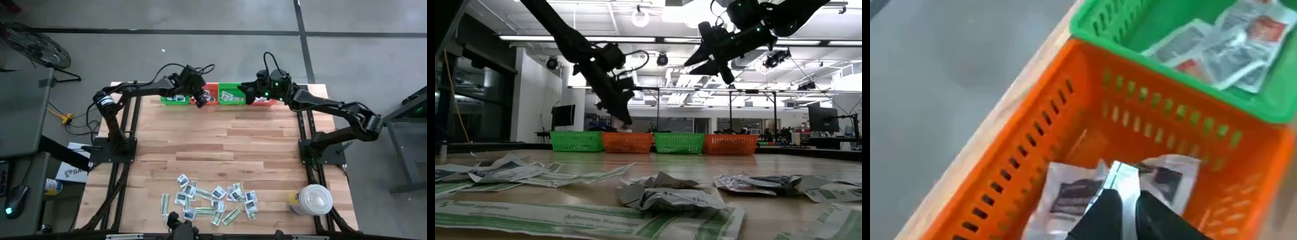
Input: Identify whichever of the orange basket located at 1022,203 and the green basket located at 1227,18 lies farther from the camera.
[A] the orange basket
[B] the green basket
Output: B
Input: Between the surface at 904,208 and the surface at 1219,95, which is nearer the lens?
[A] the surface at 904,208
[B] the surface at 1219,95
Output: B
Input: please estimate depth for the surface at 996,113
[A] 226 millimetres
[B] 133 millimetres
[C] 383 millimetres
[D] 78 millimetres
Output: A
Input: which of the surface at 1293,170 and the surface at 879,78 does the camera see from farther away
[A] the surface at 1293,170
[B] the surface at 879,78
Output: B
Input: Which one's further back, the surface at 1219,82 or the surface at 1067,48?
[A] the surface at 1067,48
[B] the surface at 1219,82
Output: B
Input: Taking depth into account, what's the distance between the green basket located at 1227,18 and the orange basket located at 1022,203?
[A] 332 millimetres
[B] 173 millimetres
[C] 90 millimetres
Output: B
